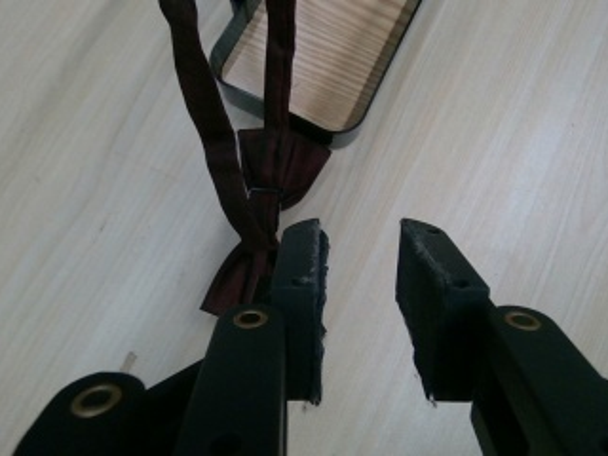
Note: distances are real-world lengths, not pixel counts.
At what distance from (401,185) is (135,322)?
18.3cm

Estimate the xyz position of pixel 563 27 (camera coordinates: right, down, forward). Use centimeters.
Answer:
(18.1, -14.0, 27.7)

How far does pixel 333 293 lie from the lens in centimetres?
25.2

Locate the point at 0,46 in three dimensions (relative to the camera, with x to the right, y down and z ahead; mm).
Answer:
(-197, -118, 277)

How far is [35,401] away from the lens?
0.806 feet

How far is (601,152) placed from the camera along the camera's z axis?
26.4 cm

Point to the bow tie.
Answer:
[261, 219]

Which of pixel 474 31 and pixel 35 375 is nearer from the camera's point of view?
pixel 35 375

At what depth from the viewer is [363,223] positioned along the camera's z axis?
0.258m

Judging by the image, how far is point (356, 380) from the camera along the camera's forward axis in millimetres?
245

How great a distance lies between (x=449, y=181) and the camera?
0.262 meters

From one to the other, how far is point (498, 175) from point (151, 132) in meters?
0.226

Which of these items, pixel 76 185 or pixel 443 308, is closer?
pixel 443 308

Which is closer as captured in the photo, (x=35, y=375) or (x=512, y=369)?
(x=512, y=369)

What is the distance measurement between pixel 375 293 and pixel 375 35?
0.167 metres

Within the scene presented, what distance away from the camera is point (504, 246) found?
0.256 meters

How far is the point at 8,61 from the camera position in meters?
0.276

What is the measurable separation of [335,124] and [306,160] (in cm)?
3.0
